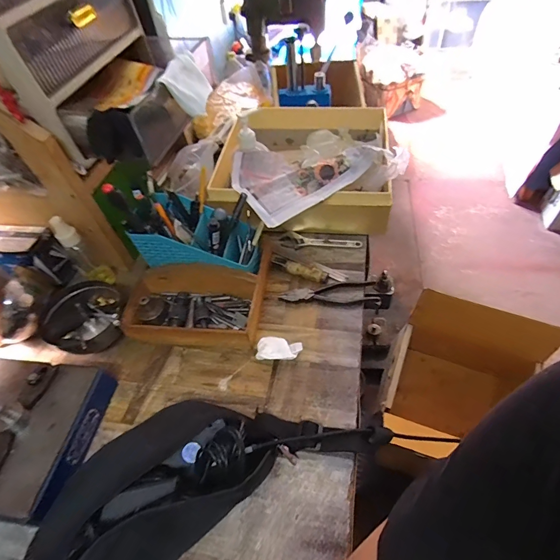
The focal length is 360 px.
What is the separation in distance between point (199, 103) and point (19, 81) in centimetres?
20.8

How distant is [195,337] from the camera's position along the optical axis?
517 mm

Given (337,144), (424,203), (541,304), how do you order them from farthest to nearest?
(424,203)
(541,304)
(337,144)

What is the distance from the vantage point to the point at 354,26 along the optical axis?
7.351 ft

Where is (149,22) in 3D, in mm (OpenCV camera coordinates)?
(-210, -416, 604)

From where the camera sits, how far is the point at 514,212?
171.4 cm

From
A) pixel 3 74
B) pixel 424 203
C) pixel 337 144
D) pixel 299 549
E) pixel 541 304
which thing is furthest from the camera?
pixel 424 203

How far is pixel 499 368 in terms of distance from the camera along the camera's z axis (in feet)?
3.085

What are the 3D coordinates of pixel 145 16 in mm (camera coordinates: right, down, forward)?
(-213, -419, 597)

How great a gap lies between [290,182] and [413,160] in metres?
1.618

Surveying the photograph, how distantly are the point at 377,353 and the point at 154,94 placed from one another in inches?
39.02

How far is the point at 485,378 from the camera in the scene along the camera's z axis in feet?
3.199

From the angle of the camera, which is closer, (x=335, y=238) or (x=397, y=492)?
(x=335, y=238)

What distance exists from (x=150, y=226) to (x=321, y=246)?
0.947 feet

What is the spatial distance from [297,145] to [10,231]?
57.5cm

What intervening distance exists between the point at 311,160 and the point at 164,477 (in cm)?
58.1

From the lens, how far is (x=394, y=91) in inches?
83.97

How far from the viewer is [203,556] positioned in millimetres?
374

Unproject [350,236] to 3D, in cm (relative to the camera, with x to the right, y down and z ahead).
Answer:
(12.8, -7.7, 64.2)

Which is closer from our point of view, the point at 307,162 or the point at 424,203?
the point at 307,162

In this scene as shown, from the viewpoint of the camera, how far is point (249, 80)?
1488mm

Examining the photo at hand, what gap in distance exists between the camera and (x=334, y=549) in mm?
369

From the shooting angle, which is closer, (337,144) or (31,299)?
(31,299)
